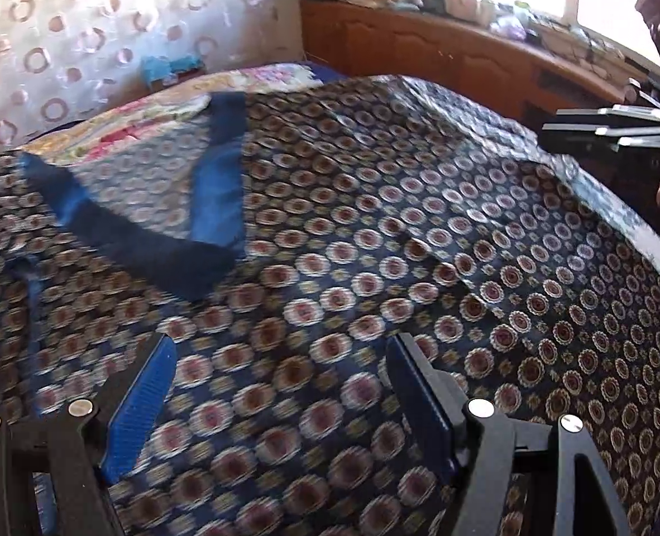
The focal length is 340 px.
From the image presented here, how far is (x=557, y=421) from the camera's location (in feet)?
0.43

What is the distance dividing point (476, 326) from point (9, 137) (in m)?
2.14

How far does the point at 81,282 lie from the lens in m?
0.17

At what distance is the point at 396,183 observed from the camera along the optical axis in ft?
0.80

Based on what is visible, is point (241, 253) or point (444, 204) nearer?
point (241, 253)

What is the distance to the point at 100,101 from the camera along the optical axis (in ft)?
4.58

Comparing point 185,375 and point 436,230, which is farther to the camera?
point 436,230

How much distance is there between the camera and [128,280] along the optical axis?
17.4 cm

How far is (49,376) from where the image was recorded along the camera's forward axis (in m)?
0.13

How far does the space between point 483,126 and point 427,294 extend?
243 millimetres

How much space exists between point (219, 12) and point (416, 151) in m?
1.92

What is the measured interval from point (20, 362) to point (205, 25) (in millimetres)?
2019

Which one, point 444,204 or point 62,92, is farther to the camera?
point 62,92

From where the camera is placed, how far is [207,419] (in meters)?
0.13

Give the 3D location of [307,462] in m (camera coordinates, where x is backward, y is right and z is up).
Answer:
(-0.122, -0.006, -0.077)

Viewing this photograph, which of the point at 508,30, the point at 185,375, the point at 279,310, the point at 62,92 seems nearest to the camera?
the point at 185,375

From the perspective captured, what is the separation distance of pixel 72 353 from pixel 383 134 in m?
0.28

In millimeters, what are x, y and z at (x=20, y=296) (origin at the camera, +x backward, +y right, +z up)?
(-150, -190, -21)

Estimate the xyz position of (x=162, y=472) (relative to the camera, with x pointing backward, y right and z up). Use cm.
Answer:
(-11.2, -6.5, -8.6)

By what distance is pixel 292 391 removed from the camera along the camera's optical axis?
0.465 feet

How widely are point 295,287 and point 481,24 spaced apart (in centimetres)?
170.2

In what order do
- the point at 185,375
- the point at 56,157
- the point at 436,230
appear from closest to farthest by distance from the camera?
the point at 185,375, the point at 436,230, the point at 56,157

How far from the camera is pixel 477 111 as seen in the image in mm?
345
